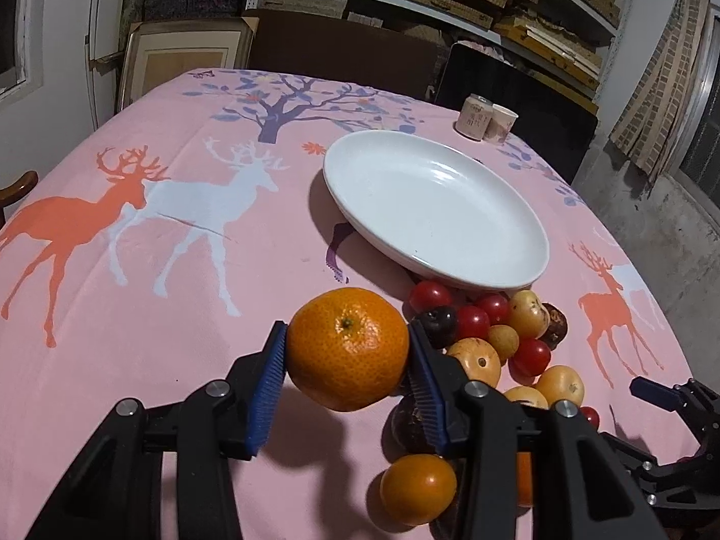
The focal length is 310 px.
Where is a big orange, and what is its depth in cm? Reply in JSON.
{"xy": [346, 343], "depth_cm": 9.5}
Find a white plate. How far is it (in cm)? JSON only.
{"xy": [428, 205], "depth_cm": 33.2}
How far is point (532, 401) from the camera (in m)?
0.153
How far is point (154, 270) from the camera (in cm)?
19.2
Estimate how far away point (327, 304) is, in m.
0.105
